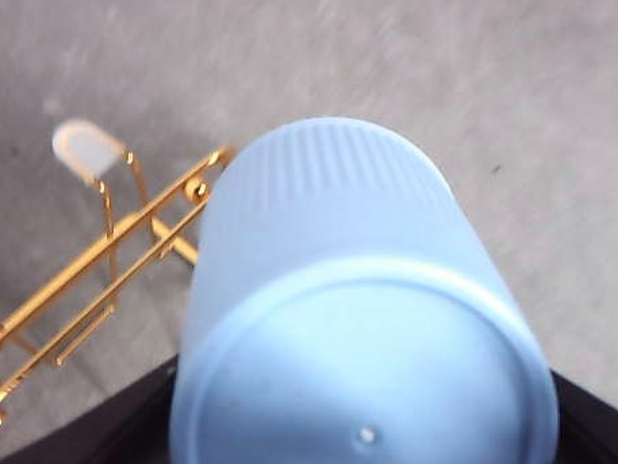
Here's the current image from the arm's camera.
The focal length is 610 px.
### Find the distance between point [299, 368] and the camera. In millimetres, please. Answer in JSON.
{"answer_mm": 86}

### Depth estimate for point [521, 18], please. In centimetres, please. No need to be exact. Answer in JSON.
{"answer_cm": 53}

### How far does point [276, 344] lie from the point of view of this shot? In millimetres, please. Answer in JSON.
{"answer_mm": 85}

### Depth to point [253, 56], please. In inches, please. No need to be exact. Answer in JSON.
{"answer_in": 18}

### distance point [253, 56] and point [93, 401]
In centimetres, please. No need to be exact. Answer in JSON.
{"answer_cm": 27}

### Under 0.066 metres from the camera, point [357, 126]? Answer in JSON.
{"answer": false}

